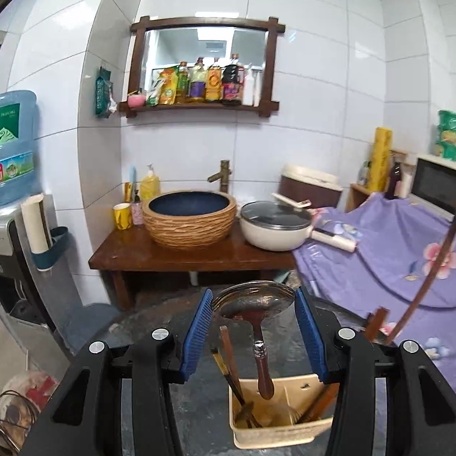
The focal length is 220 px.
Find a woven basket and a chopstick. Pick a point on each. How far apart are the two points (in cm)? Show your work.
Woven basket: pixel (182, 232), depth: about 73.0 cm
Chopstick: pixel (239, 399), depth: about 21.6 cm
Offset in the image plane: about 30.2 cm
Depth offset = 73.0 - 21.6 = 51.4 cm
Straight-line distance = sqrt(offset in the image plane^2 + depth offset^2) = sqrt(30.2^2 + 51.4^2) = 59.6 cm
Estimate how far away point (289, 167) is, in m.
0.987
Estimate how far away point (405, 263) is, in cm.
73.5
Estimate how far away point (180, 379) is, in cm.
6.1
